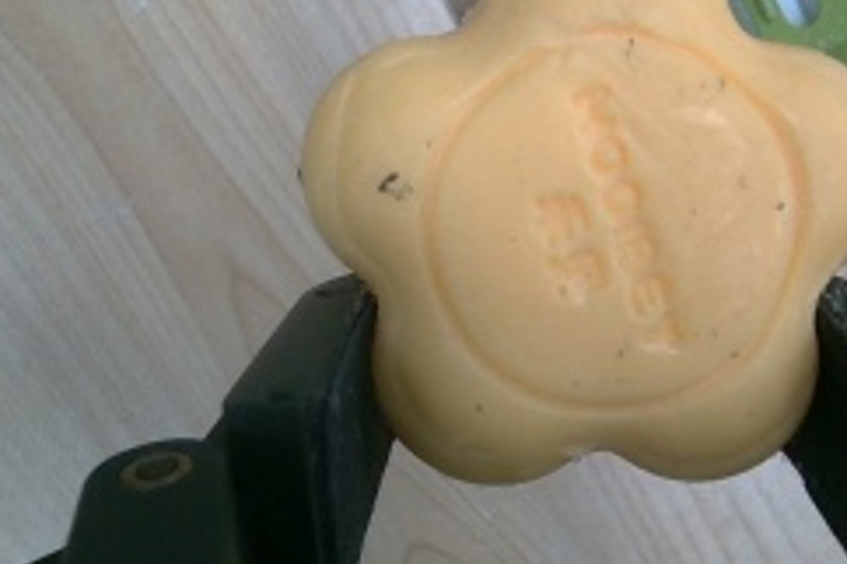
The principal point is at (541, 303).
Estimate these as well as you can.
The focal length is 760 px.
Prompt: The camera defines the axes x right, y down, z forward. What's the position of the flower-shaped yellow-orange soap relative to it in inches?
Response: (0.2, -0.4, 2.5)

